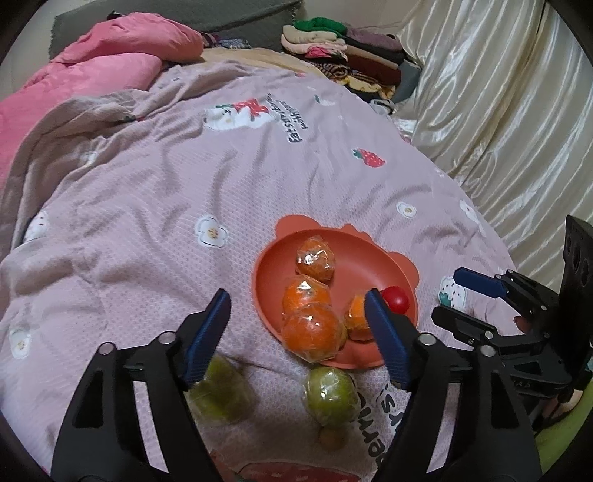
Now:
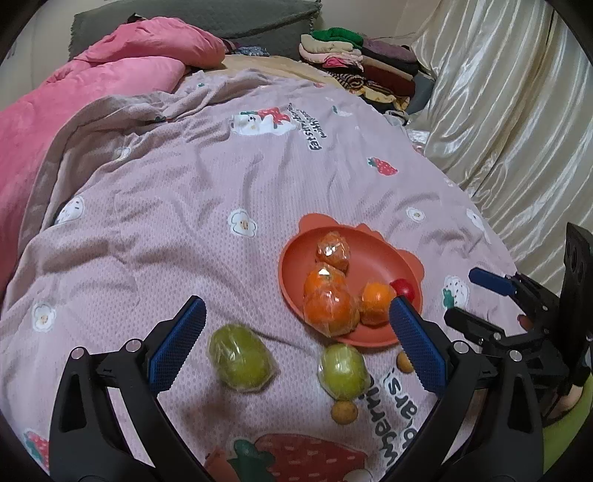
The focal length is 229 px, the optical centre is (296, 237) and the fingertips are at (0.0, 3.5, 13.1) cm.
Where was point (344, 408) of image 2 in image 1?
[332, 435]
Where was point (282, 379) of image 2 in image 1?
[263, 407]
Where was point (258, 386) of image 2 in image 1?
[234, 420]
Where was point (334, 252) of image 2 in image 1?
[315, 261]
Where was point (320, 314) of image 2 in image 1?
[299, 341]
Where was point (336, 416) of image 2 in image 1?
[325, 443]
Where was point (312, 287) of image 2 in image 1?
[291, 305]
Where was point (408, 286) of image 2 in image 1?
[401, 294]
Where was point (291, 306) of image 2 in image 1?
[268, 327]
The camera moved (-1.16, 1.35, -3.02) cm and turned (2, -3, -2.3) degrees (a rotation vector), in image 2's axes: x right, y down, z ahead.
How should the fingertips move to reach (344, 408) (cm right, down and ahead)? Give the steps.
Match in image 1: (332, 435)
Lens distortion: too large to triangulate
Depth: about 14.5 cm
Right of the camera: about 3.9 cm
Down from the camera: about 13.9 cm
Offset = (right, down, depth) - fingertips = (3.9, 13.9, 14.5) - (0.0, 3.5, 13.1) = (3.9, 10.4, 1.4) cm
Is that point where the fingertips would close? no
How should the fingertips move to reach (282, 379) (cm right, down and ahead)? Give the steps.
Match in image 1: (263, 407)
Lens distortion: too large to triangulate
Depth: about 16.2 cm
Right of the camera: about -1.1 cm
Down from the camera: about 11.7 cm
Offset = (right, down, depth) - fingertips = (-1.1, 11.7, 16.2) - (0.0, 3.5, 13.1) = (-1.1, 8.2, 3.1) cm
Is that point where the fingertips would close? no
